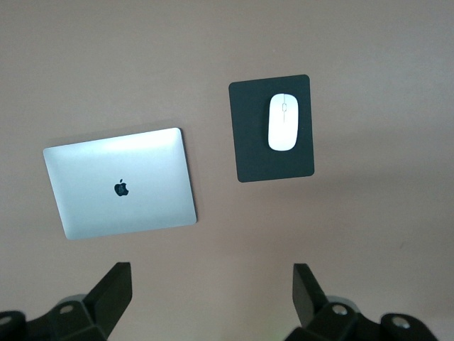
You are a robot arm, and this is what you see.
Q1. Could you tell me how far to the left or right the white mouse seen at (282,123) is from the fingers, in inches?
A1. Estimate: 4.5 in to the right.

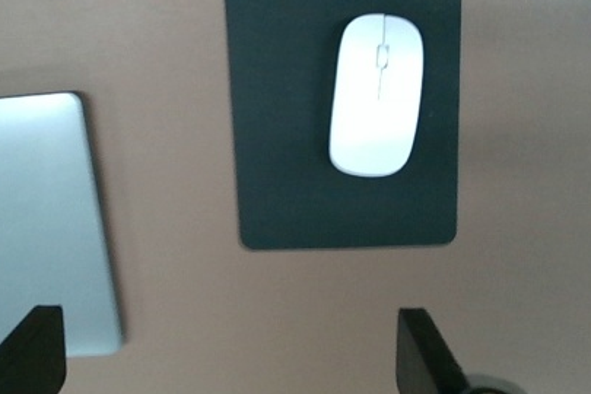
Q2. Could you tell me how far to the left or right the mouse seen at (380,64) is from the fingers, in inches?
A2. Estimate: 3.4 in to the right.

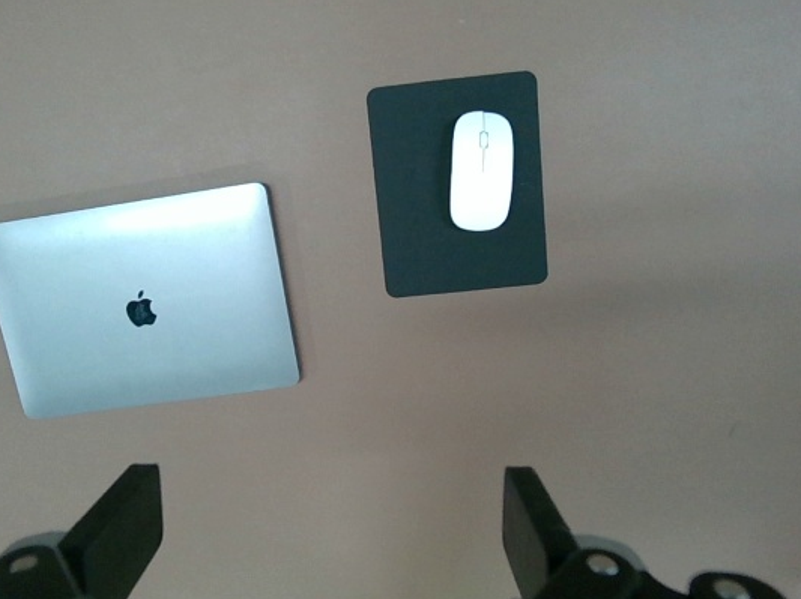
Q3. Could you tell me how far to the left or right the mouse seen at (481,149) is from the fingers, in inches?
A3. Estimate: 4.6 in to the right.

